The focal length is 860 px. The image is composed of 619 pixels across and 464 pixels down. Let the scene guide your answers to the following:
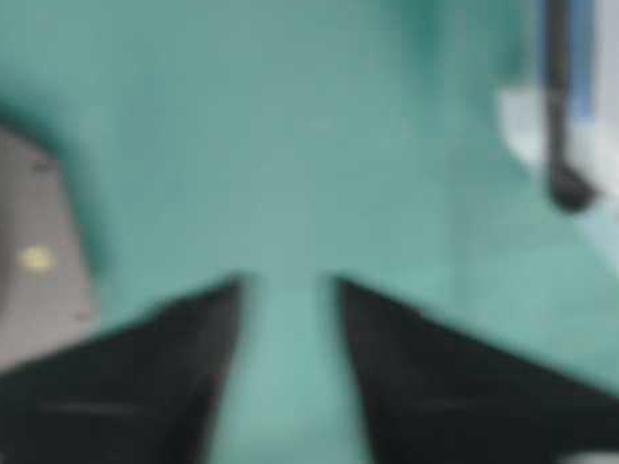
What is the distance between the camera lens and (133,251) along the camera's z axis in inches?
16.27

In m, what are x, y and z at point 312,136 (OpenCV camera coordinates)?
(0.001, -0.044, 0.398)

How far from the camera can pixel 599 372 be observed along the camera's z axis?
0.104m

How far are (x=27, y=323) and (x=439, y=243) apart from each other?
324 mm

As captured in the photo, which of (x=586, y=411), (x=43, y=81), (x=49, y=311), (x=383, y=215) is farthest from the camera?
(x=383, y=215)

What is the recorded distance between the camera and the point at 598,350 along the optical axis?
11.2cm

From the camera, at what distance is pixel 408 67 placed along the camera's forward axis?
0.390m

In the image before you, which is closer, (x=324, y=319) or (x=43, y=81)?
(x=43, y=81)

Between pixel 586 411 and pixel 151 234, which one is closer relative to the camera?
pixel 586 411

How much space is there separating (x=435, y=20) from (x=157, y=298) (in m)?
0.188

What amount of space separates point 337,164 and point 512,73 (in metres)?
0.090

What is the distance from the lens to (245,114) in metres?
0.390

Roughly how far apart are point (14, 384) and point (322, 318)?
0.339m

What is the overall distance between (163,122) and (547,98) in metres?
0.170

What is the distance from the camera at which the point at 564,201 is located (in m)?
0.315

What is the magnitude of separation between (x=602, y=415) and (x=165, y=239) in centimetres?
33.6

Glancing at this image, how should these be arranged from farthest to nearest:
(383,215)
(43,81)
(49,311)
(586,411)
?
(383,215) → (43,81) → (49,311) → (586,411)

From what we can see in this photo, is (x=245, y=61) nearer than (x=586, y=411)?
No

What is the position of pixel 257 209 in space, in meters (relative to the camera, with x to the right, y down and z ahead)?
(-0.025, -0.011, 0.411)

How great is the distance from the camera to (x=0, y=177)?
1.270ft

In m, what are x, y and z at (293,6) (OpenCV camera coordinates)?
(-0.007, -0.097, 0.371)

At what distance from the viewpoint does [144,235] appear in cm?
41.0

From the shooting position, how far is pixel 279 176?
0.405 meters
